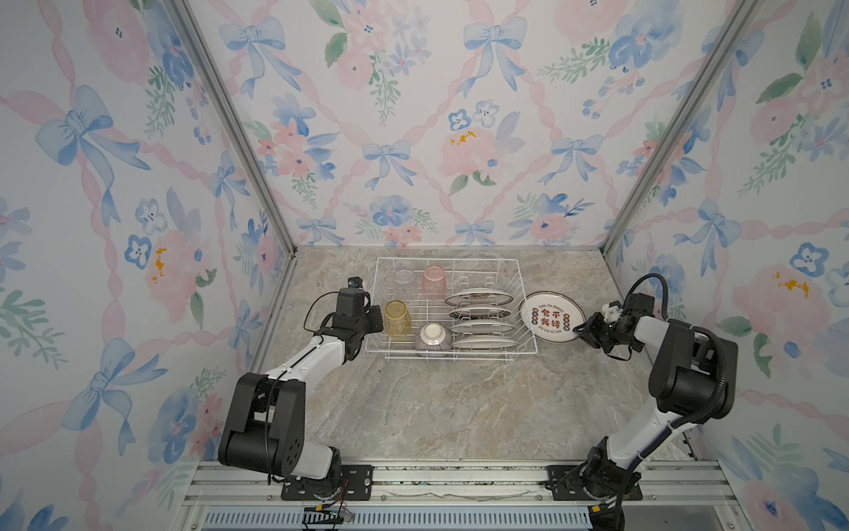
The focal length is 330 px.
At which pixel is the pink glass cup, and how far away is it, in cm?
(437, 285), 101.8 cm
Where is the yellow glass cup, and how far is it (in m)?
(398, 322), 0.925 m
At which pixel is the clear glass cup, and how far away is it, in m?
(407, 273), 1.018 m
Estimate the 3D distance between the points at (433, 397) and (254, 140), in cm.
87.6
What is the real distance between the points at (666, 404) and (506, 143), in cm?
75.4
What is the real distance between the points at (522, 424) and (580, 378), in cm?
22.1
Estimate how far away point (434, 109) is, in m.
0.89
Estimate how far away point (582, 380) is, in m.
0.92
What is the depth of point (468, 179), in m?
1.05
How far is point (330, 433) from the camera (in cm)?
82.6
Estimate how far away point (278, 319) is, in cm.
105.8
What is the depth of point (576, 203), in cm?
112.1
